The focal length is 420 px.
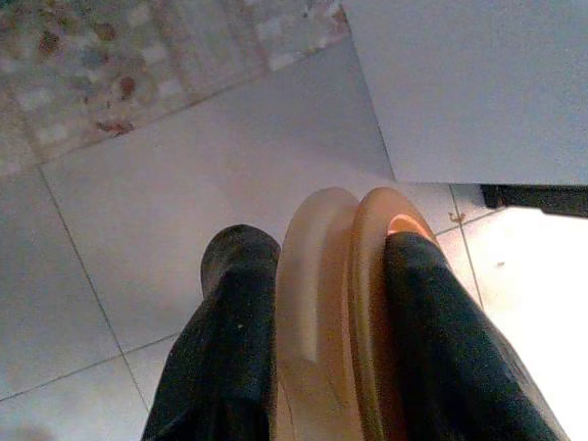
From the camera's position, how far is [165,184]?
609 millimetres

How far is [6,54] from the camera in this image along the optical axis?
0.562 metres

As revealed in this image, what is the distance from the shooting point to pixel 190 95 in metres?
0.598

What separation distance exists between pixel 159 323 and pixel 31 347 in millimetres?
189

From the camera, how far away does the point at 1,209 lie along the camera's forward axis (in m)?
0.584

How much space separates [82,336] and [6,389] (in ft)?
0.438

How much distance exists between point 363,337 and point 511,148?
14.11 inches

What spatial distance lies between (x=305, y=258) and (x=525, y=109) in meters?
0.326

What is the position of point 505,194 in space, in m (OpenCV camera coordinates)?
(0.325, -0.039, 0.628)

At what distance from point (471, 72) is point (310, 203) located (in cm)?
34.2

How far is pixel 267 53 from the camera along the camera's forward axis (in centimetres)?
60.5

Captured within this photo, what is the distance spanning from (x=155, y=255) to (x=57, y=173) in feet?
0.589

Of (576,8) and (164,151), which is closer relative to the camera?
(576,8)

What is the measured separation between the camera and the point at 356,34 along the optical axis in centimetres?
59.9

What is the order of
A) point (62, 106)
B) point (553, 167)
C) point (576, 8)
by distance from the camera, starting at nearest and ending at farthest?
point (576, 8)
point (553, 167)
point (62, 106)

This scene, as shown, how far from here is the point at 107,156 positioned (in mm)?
595

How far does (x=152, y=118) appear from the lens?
1.955 ft

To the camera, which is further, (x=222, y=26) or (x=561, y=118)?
(x=222, y=26)

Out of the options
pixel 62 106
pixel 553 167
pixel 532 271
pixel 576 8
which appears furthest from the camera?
pixel 532 271

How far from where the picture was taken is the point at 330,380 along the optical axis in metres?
0.068

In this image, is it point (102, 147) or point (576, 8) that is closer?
point (576, 8)

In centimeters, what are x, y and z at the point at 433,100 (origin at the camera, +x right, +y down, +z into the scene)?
(15.6, -13.4, 46.3)

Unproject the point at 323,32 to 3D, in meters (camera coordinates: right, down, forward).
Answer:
(0.043, -0.277, 0.612)
